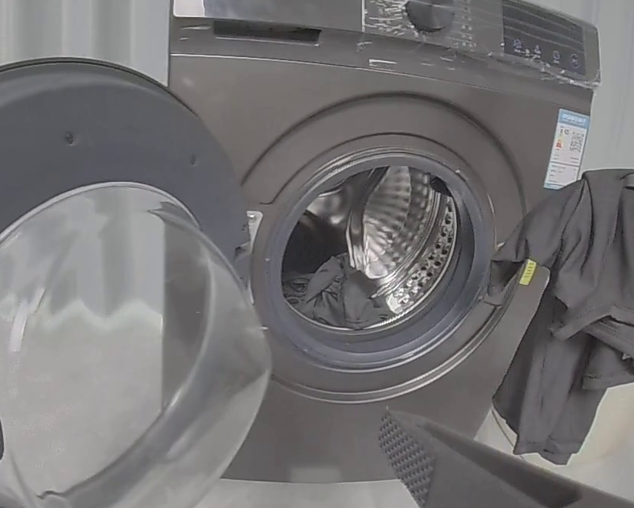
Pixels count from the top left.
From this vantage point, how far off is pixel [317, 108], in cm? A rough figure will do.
46 centimetres
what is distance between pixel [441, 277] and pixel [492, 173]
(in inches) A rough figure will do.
8 inches
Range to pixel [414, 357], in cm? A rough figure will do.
65 centimetres
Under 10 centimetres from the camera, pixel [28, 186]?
no
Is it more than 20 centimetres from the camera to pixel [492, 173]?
yes
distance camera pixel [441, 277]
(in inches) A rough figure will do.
27 inches
